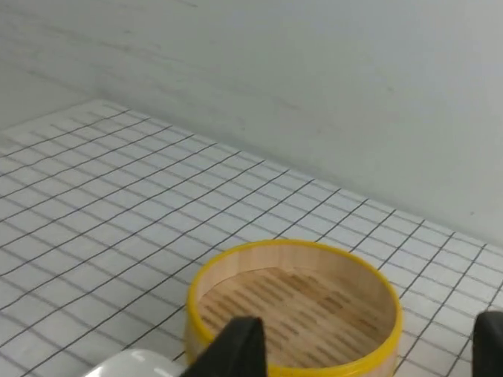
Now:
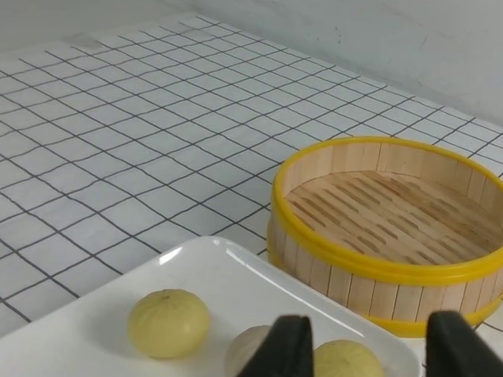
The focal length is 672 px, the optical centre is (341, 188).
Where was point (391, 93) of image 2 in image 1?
[292, 177]
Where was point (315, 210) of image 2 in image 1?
[227, 313]
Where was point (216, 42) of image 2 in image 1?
[127, 132]
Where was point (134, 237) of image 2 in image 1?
[64, 350]
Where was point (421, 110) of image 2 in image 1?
[320, 194]
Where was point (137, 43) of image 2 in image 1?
[50, 137]
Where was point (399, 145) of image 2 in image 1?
[297, 245]
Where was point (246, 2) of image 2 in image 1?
[154, 92]
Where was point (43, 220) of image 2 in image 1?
out of view
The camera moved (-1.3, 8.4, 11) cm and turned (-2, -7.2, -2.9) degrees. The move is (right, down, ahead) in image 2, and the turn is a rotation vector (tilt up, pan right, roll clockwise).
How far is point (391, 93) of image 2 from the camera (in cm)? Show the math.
Match in image 1: (292, 177)
Lens distortion: small
With the camera's turn undone = (292, 177) rotated by (2, 7.2, 2.9) degrees = (378, 153)
Disparity in y = 153 - 93 = 60 px
Pixels from centre = 153 - 188 = -35 px
Depth = (focal length * move down - pixels from centre * move ahead) / disparity = (672 * 8.4 - (-35) * 11) / 60 = (5644.8 - (-385)) / 60 = 6029.8 / 60 = 100.5 cm
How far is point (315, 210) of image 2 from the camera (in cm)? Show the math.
Match in image 1: (227, 313)
Lens distortion: small
With the camera's turn undone = (227, 313) rotated by (2, 7.2, 2.9) degrees = (307, 284)
Disparity in y = 284 - 210 = 74 px
Pixels from centre = 284 - 188 = 96 px
Depth = (focal length * move down - pixels from centre * move ahead) / disparity = (672 * 8.4 - 96 * 11) / 74 = (5644.8 - 1056) / 74 = 4588.8 / 74 = 62.0 cm
